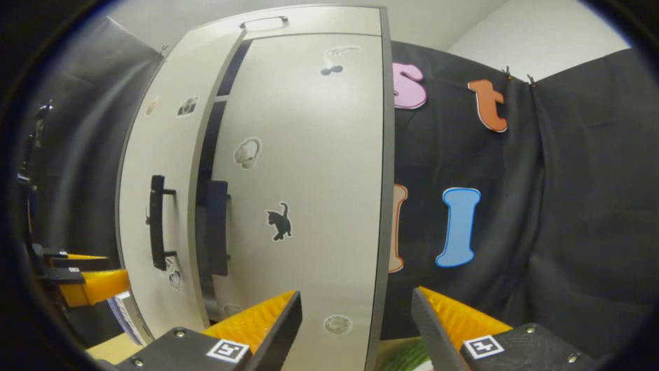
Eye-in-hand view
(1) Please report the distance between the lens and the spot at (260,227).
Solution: 29.9 cm
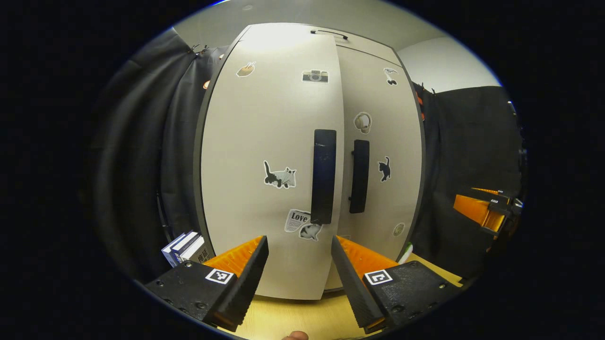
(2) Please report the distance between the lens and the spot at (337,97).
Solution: 16.2 cm
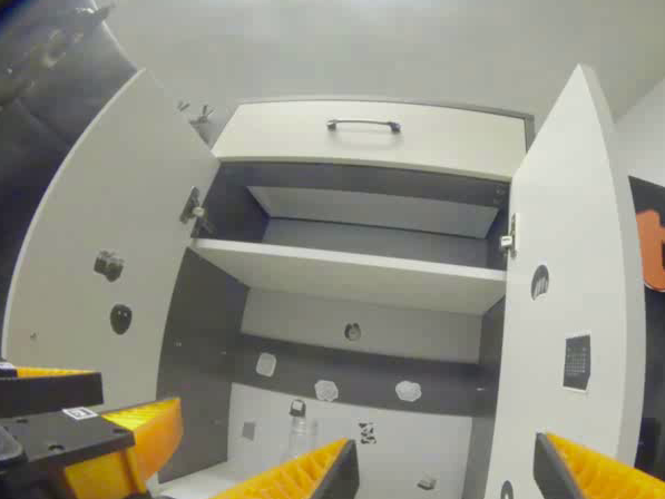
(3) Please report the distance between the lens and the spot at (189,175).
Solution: 43.7 cm
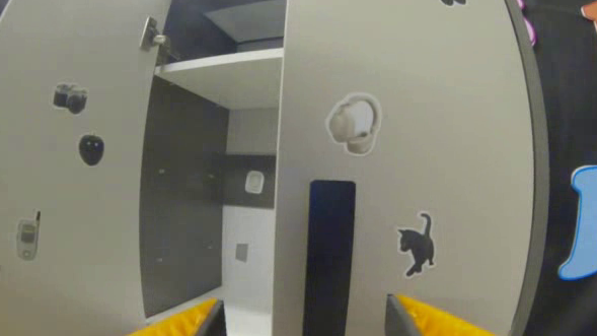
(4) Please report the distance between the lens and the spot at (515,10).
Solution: 26.4 cm
